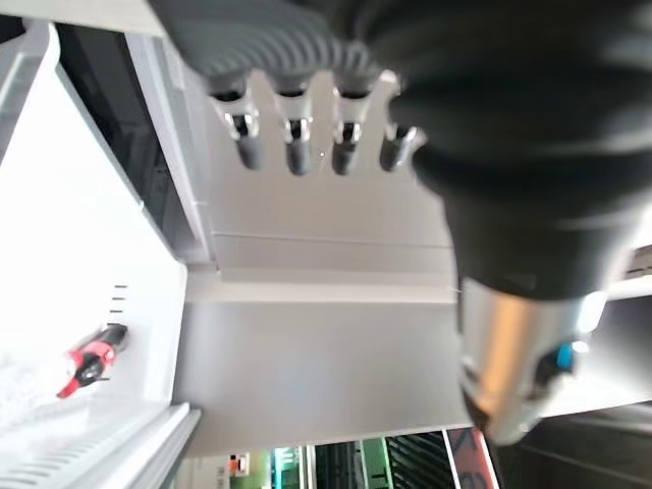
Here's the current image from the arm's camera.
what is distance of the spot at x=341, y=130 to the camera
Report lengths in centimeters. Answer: About 16.5 centimeters.
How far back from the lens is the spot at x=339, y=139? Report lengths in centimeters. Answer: About 17.2 centimeters.
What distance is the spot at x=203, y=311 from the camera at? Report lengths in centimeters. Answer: About 72.2 centimeters.
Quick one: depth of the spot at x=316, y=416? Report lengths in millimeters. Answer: About 708 millimeters.
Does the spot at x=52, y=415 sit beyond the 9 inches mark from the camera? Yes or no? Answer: Yes.
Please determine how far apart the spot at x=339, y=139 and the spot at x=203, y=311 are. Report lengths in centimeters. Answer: About 65.0 centimeters.
